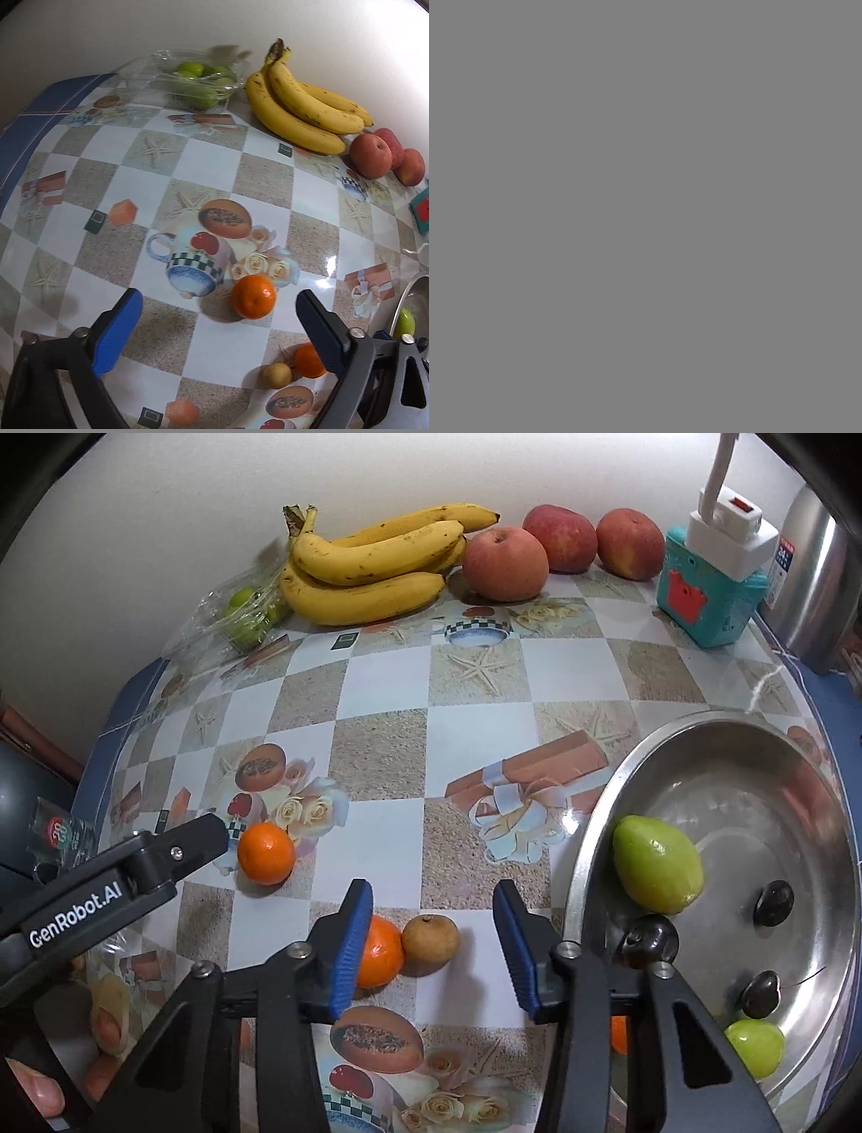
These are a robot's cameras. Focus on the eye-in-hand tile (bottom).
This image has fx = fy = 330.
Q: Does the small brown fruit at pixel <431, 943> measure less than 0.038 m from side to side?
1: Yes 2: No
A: 1
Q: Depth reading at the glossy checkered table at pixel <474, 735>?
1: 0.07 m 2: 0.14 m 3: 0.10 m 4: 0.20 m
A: 4
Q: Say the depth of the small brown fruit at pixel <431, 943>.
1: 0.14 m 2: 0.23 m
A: 1
